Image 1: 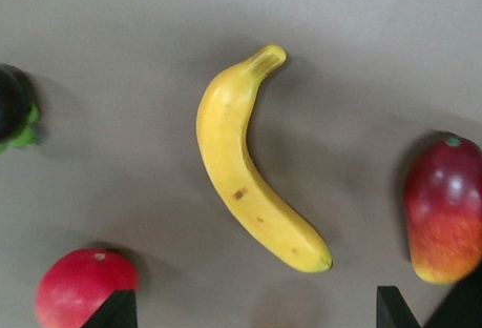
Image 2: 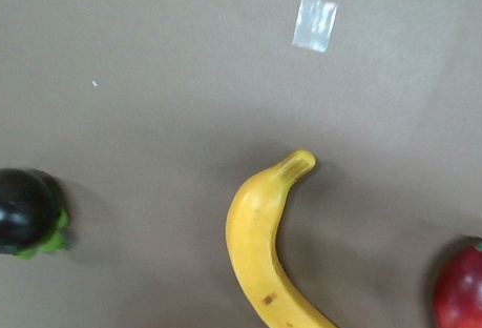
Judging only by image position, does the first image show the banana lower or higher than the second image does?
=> higher
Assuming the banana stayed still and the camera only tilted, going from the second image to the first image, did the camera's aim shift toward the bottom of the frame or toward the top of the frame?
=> toward the bottom of the frame
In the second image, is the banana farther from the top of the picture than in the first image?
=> yes
